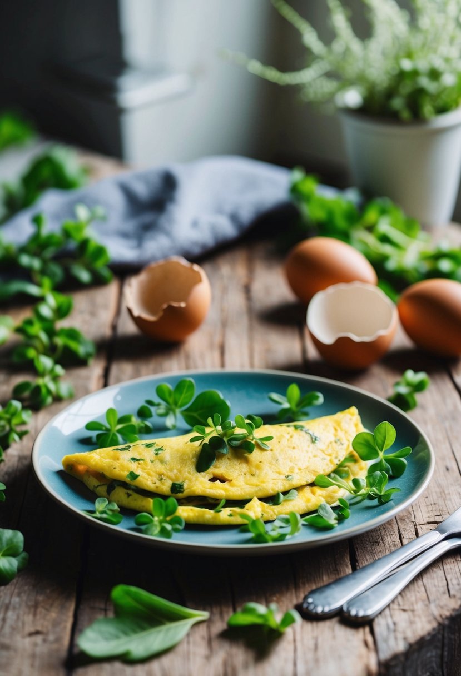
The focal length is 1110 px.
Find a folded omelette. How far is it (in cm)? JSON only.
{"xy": [227, 472], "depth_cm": 56.9}
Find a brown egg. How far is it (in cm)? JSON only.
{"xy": [325, 266], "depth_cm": 77.6}
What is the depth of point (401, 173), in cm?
92.3
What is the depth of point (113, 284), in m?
0.855
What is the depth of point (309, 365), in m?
0.735
